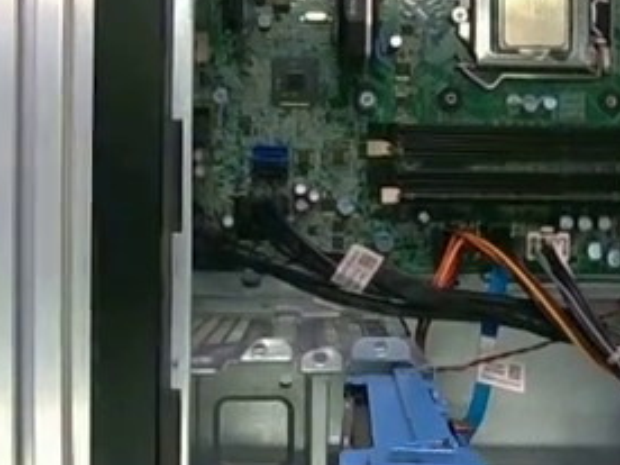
Query: Pick the nearer of point (517,261) and point (140,248).
Result: That's point (140,248).
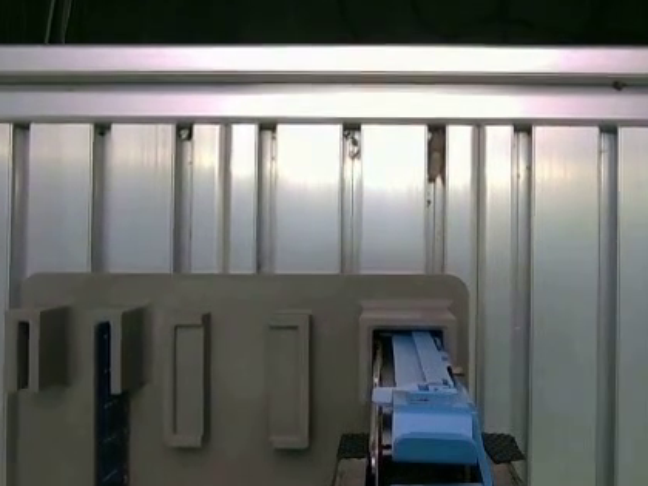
Query: Pick the nearer of the grey holder near (246,309) and the disk near (418,363).
Result: That's the disk.
